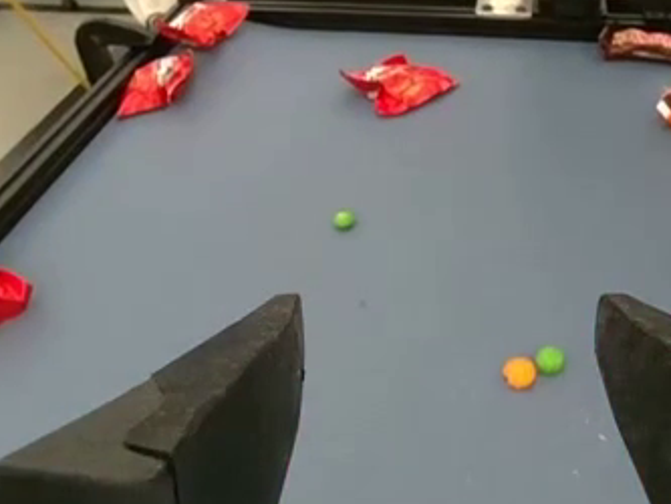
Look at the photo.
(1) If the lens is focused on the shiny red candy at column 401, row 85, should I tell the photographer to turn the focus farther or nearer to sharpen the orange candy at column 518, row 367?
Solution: nearer
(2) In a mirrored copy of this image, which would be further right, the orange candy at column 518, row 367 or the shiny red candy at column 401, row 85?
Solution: the shiny red candy
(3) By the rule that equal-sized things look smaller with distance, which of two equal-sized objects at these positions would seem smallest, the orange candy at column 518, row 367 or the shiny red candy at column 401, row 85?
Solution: the shiny red candy
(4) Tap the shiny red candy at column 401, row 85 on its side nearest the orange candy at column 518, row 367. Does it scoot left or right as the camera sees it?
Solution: left
